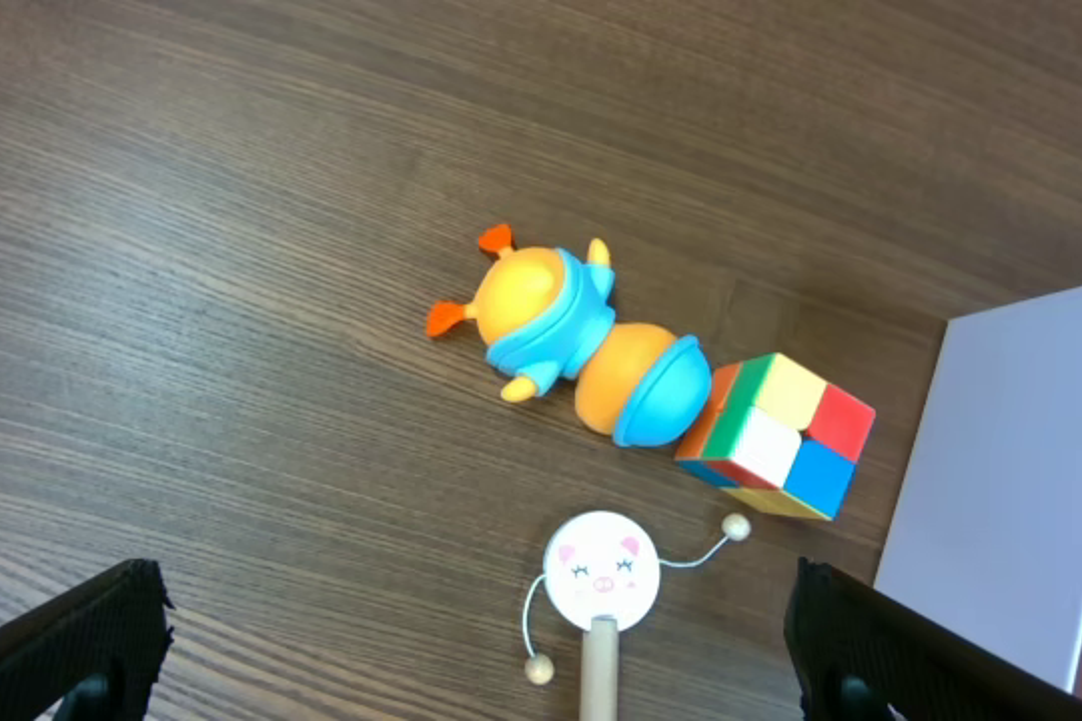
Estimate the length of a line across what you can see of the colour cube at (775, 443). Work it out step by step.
True size ≈ 6.3 cm
Opposite edges: (747, 502), (811, 370)
Size in the image = √((811 − 747)² + (502 − 370)²) = 147 px
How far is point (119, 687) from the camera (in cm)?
8.4
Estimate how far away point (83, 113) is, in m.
0.284
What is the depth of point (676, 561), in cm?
29.1
